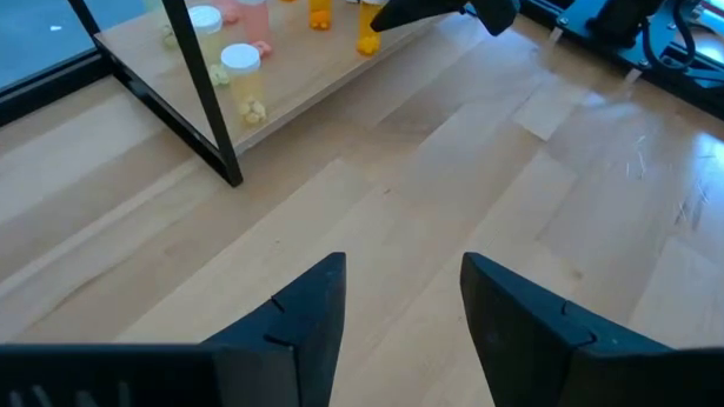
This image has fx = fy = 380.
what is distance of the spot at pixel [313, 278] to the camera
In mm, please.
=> 87 mm
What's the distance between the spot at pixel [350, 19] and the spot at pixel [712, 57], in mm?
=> 503 mm
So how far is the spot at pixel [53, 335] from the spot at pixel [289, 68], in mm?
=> 281 mm
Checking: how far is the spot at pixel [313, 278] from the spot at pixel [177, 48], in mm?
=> 358 mm
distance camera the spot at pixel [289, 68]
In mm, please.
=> 363 mm
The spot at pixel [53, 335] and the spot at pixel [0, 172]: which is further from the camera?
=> the spot at pixel [0, 172]
